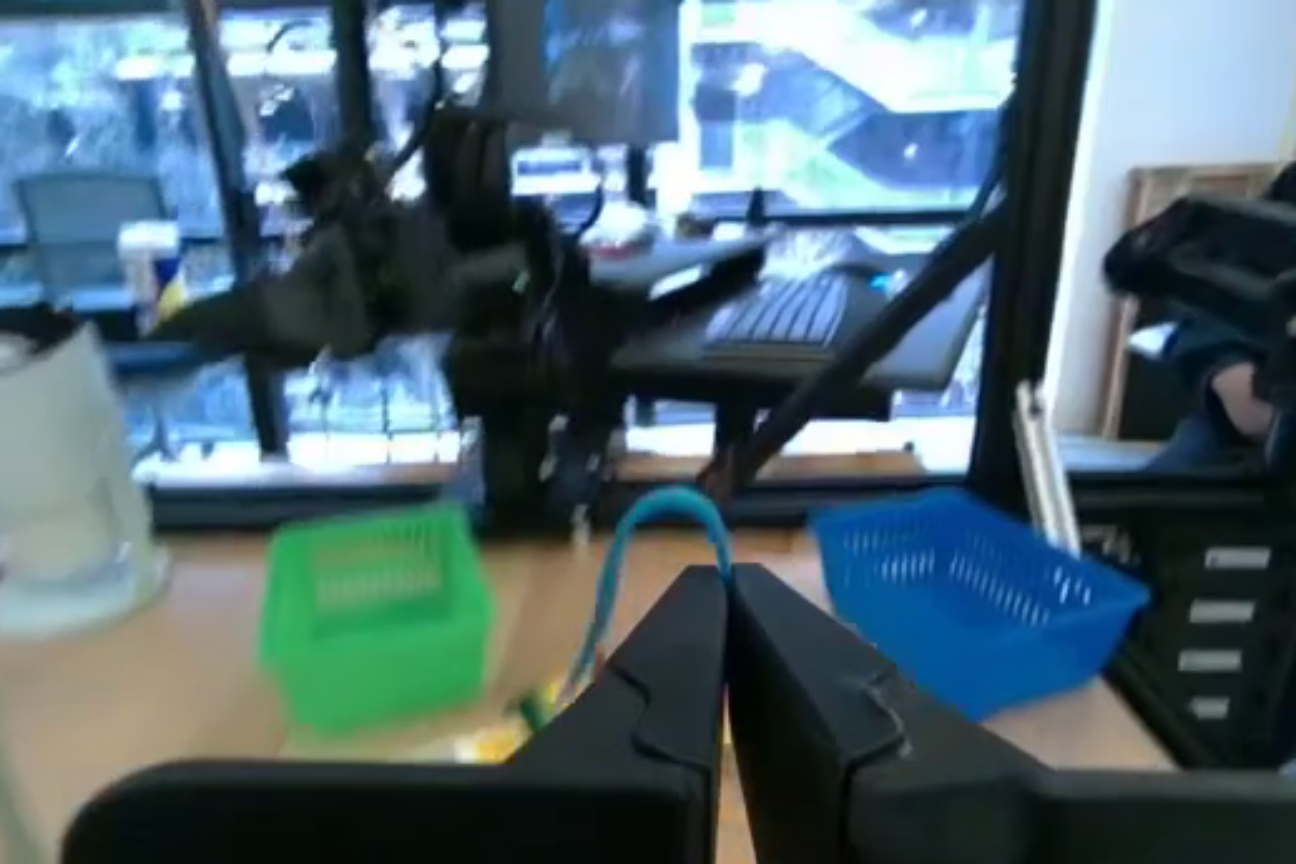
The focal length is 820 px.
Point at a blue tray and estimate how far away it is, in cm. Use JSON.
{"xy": [975, 591], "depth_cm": 51.1}
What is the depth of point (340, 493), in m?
0.674
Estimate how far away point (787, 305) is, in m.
1.040
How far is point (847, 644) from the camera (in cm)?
8.0
